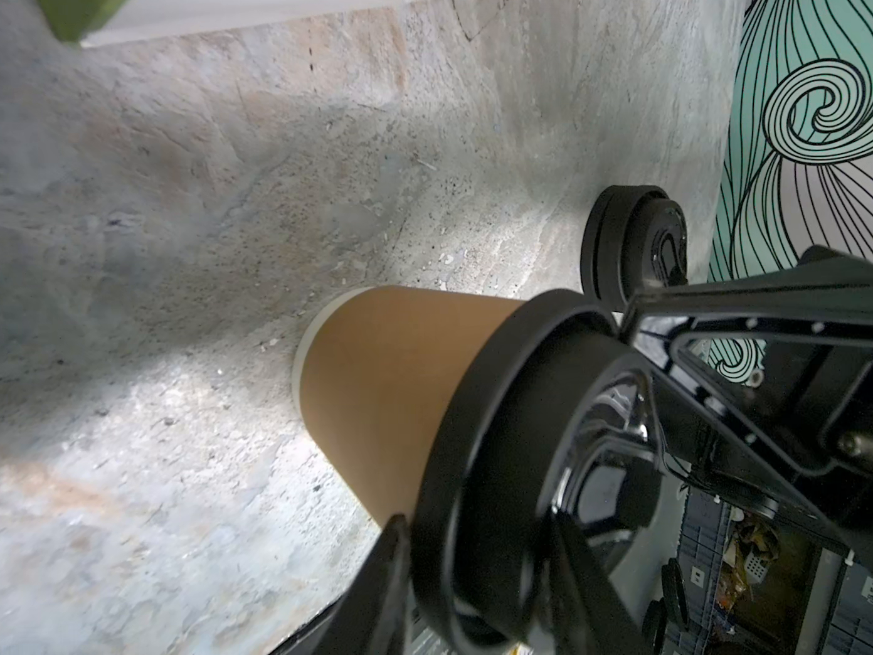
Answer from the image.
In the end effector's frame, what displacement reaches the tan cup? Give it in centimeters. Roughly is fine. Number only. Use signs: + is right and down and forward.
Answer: -2, -2, 4
